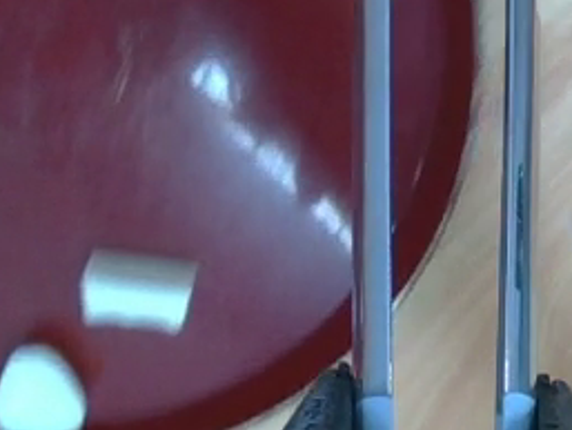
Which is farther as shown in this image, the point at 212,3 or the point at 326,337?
the point at 326,337

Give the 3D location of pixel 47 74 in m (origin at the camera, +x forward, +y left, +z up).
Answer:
(0.342, 0.077, 0.046)

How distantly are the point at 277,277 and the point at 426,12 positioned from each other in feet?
0.359

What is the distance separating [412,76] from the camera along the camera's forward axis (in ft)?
1.100

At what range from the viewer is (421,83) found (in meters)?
0.335

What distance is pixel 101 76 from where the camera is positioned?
34.2 cm

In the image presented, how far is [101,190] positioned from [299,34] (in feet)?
0.288

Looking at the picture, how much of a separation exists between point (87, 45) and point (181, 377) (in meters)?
0.124

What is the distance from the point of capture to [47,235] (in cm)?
35.8

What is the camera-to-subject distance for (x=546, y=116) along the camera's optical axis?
0.345 m

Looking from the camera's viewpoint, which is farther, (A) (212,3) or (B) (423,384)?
(B) (423,384)

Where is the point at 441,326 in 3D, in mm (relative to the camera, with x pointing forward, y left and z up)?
(369, -61, -43)

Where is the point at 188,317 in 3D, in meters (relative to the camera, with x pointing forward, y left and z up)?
(0.365, 0.035, -0.038)

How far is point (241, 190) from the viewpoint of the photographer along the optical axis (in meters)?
0.351

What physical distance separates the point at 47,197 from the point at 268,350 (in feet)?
0.311

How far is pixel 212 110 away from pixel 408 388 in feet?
0.431

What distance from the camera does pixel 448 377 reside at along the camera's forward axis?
376 mm

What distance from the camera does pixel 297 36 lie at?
0.336 meters

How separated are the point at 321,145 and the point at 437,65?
4.9 cm

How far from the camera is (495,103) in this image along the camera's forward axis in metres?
0.344
